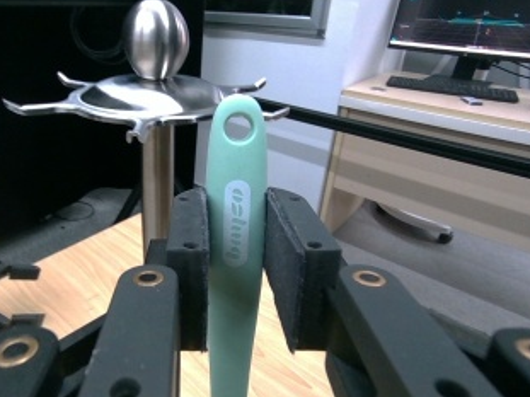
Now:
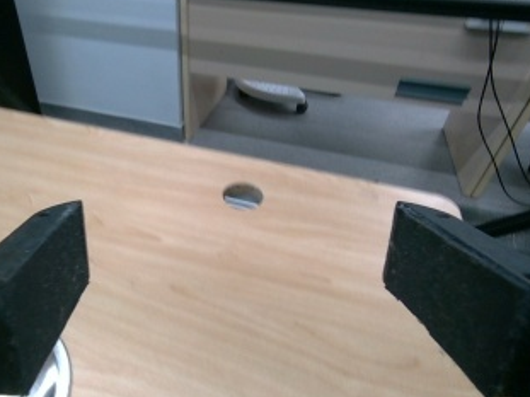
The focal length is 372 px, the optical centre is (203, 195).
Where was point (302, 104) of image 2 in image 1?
[446, 234]
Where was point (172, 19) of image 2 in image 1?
[327, 141]
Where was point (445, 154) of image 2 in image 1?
out of view
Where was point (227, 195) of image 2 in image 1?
hidden
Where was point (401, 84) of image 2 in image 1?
out of view
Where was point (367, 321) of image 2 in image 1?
out of view
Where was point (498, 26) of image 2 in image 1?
out of view
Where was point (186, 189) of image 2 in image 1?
hidden
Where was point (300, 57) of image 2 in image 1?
[454, 196]
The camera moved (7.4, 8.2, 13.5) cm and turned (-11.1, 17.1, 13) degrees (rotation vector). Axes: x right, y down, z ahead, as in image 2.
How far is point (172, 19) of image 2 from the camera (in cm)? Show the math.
Match in image 1: (327, 141)
Lens distortion: small
Corrected for the turn = (327, 141) rotated by (11.1, -17.1, -13) degrees = (192, 54)
Shift in y = 54 - 19 = 35 px
Pixels from centre = 54 - 195 = -141 px
Depth = (focal length · move down - pixels from centre · move ahead) / shift = (372 · 8.2 - (-141) · 13.5) / 35 = (3050.4 - (-1903.5)) / 35 = 4953.9 / 35 = 141.5 cm
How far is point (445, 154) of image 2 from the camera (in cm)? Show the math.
Match in image 1: out of view, so can't triangulate
Depth ≈ 163.8 cm
